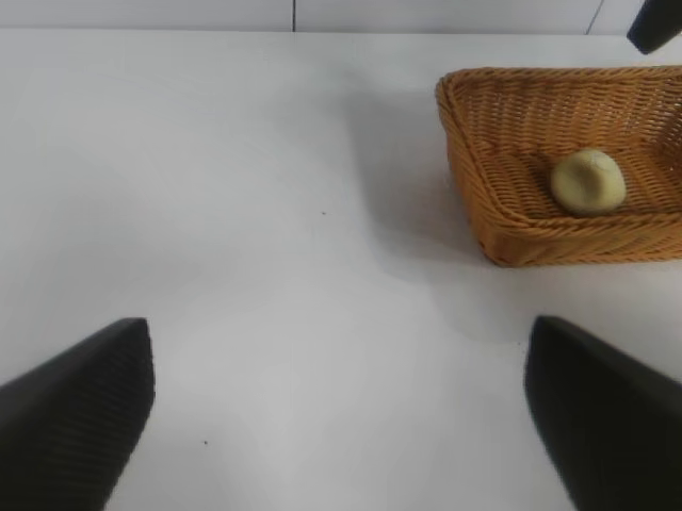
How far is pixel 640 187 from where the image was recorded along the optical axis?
21.20 inches

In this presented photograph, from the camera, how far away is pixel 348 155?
0.541 metres

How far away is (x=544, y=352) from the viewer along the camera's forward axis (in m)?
0.116

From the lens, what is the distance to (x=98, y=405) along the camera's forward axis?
99 mm

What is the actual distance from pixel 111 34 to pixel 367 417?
1.715 ft

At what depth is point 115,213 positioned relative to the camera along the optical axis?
1.557 ft

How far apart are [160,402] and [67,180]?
0.769 feet

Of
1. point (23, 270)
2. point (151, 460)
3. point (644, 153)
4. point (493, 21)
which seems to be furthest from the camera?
point (493, 21)

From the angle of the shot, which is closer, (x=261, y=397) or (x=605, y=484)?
(x=605, y=484)

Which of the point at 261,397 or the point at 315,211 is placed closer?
the point at 261,397

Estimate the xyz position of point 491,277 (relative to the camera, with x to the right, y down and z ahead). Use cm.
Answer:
(12.2, 3.1, 46.0)

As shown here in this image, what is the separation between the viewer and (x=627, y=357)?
97mm

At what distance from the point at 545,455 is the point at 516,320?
102 millimetres

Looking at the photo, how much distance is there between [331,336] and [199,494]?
137 millimetres

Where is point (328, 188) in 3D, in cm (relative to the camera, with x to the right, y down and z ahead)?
(-1.5, -4.7, 51.0)

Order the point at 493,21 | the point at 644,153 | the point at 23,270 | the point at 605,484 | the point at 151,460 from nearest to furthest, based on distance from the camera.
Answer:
the point at 605,484 < the point at 151,460 < the point at 23,270 < the point at 644,153 < the point at 493,21

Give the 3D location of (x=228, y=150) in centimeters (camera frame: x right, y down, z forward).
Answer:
(-11.2, -8.6, 53.4)

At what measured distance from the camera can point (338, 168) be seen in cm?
52.9

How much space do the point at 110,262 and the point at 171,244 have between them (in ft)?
0.157

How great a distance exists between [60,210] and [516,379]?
1.293ft

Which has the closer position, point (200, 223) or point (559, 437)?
point (559, 437)

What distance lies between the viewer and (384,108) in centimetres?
59.2

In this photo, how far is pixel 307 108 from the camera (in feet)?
1.914
